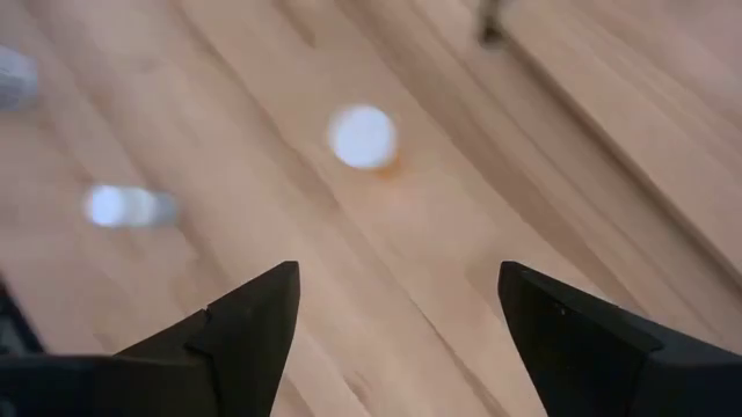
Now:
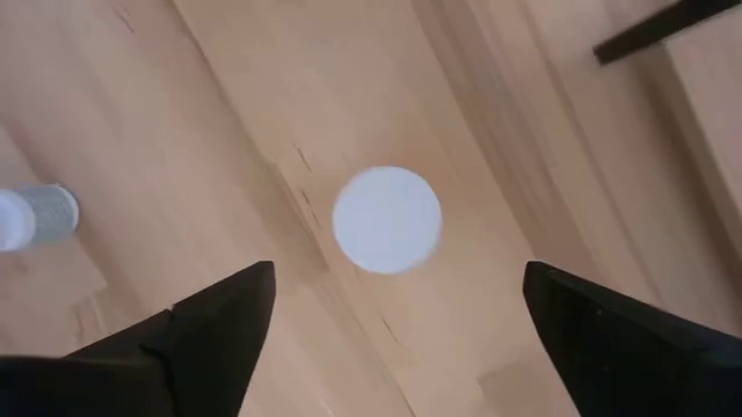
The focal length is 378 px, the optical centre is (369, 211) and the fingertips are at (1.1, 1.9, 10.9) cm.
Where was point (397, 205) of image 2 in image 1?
[368, 124]
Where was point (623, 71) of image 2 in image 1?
[503, 56]
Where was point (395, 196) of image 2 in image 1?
[366, 119]
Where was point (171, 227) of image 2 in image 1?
[238, 207]
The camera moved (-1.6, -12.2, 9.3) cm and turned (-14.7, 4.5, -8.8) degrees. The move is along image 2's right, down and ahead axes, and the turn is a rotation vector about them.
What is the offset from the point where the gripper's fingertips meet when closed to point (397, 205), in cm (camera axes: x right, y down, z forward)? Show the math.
Match in image 1: (368, 124)
Lens distortion: small
Without the rotation = (368, 124) rotated by (14.7, -4.5, 8.8) degrees = (359, 12)
Shift in y = 12 - 205 = -193 px
Pixels from centre = 12 - 211 = -199 px
Depth = (focal length × move down - pixels from centre × move ahead) / shift = (378 × (-12.2) - (-199) × 9.3) / (-193) = (-4611.6 - (-1850.7)) / (-193) = -2760.9 / (-193) = 14.3 cm
Right of the camera = (x - centre x) × depth / focal length = (397 - 369) × 14.3 / 378 = 1.1 cm
Down from the camera = (y - centre y) × depth / focal length = (205 - 211) × 14.3 / 378 = -0.2 cm
Offset = (right, down, depth) - fingertips = (1.1, -0.2, 14.3) - (1.1, 1.9, 10.9) = (0.0, -2.1, 3.4) cm
Is that point where the fingertips would close? no
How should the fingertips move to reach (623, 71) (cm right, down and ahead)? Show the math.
Match in image 1: (503, 56)
Lens distortion: small
Without the rotation = (503, 56) rotated by (14.7, -4.5, 8.8) degrees = (520, -42)
Shift in y = -42 - 71 = -113 px
Pixels from centre = -42 - 211 = -253 px
Depth = (focal length × move down - pixels from centre × move ahead) / shift = (378 × (-12.2) - (-253) × 9.3) / (-113) = (-4611.6 - (-2352.9)) / (-113) = -2258.7 / (-113) = 20.0 cm
Right of the camera ≈ 13.6 cm
Down from the camera ≈ -7.5 cm
Offset = (right, down, depth) - fingertips = (13.6, -7.5, 20.0) - (1.1, 1.9, 10.9) = (12.5, -9.4, 9.1) cm
Is that point where the fingertips would close? no
